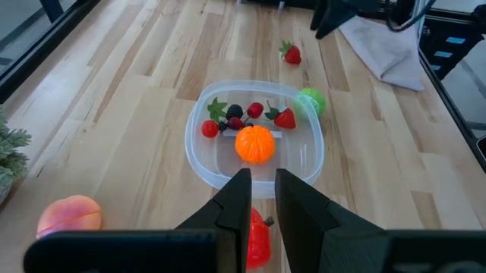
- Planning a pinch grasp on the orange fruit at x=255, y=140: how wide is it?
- 2.0 inches
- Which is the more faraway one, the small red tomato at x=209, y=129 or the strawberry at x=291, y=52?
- the strawberry
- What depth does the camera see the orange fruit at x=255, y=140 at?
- 12.3 inches
